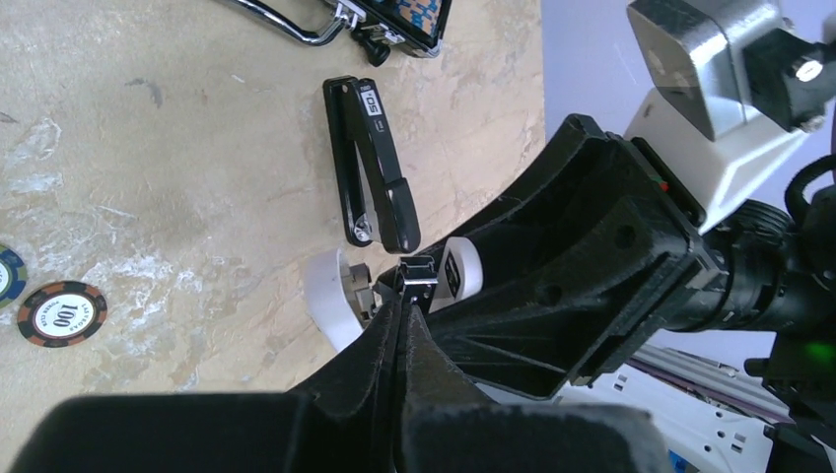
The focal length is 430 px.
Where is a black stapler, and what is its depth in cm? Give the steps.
Location: (376, 196)
Edges: (358, 79), (385, 248)
Size in pixels = √((385 - 358)² + (248 - 79)²) = 171 px
Actual size ≈ 13.8 cm
Distance = focal length × actual size / size in pixels = 430 × 13.8 / 171 = 34.7 cm
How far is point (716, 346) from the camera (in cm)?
67.0
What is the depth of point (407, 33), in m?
0.335
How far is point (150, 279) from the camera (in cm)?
27.7
